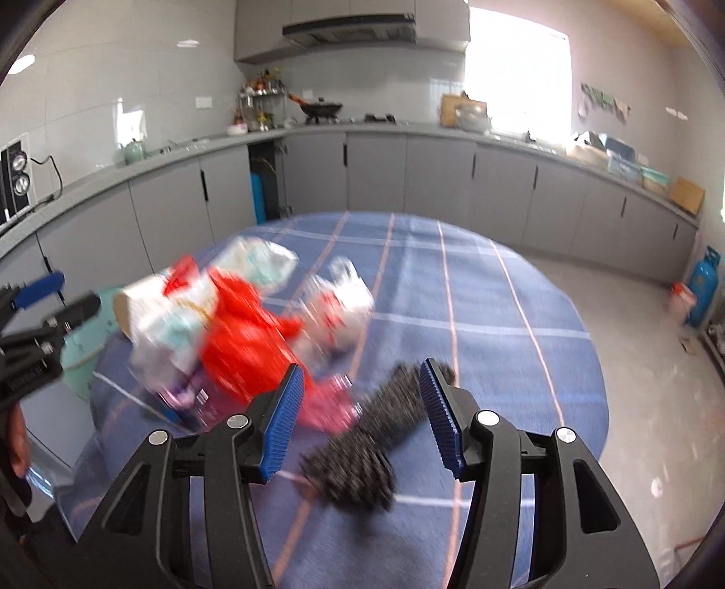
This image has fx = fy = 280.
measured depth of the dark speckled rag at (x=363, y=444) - 13.7 centimetres.
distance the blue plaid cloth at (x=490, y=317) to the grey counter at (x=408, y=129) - 156.8 centimetres.
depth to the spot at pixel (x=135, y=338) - 17.1 centimetres.
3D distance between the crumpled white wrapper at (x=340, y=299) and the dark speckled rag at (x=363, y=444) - 12.7 centimetres.
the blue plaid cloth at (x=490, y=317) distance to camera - 28.2 centimetres.
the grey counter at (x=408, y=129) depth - 145.3 centimetres.
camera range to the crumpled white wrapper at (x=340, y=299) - 23.7 centimetres.
